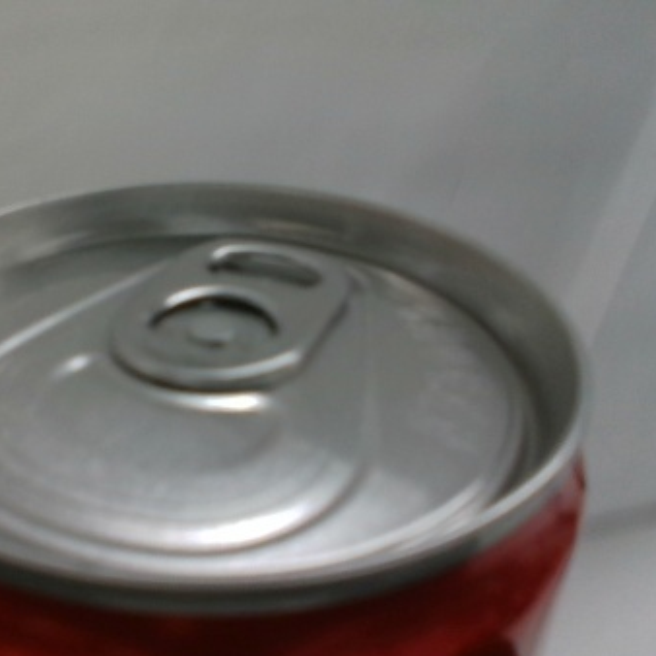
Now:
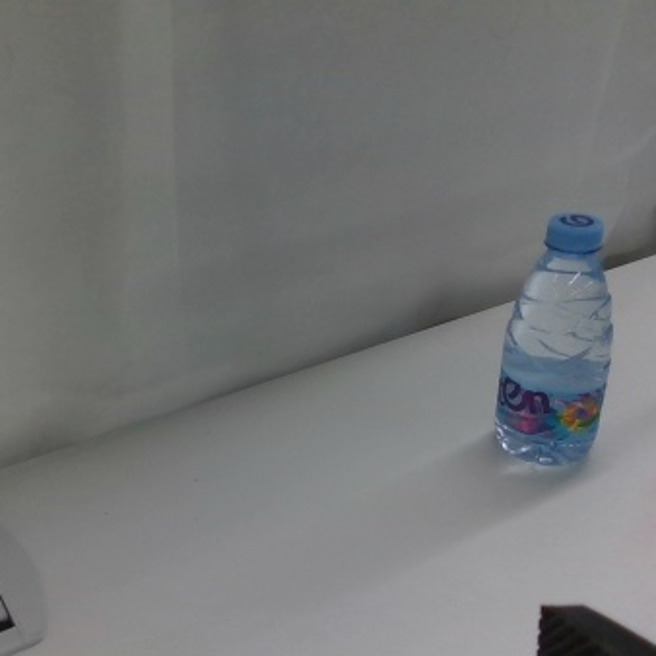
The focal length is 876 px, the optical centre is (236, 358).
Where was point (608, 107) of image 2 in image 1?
out of view
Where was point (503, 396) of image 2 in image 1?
out of view
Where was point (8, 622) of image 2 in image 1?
out of view
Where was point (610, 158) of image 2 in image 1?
out of view
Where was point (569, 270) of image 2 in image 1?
out of view
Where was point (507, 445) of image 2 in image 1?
out of view
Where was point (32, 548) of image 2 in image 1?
out of view
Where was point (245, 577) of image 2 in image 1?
out of view
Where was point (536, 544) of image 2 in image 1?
out of view
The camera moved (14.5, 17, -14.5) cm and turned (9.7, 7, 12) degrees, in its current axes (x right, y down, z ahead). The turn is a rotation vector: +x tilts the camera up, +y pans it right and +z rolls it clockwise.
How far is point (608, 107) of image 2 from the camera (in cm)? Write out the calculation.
In image 1: out of view, so can't triangulate
Depth by eye: about 74.5 cm
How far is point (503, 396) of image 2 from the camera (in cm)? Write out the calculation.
In image 1: out of view, so can't triangulate
Depth by eye: about 52.8 cm
